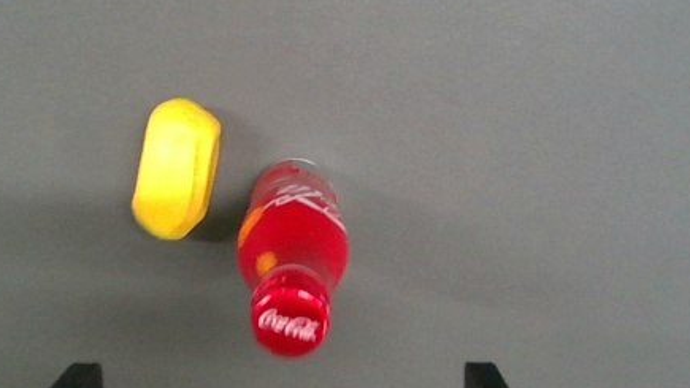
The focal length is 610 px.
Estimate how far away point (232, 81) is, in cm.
36.3
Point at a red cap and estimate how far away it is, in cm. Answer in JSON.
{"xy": [292, 298], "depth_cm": 18.6}
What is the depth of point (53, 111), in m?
0.360
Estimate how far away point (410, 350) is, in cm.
39.8
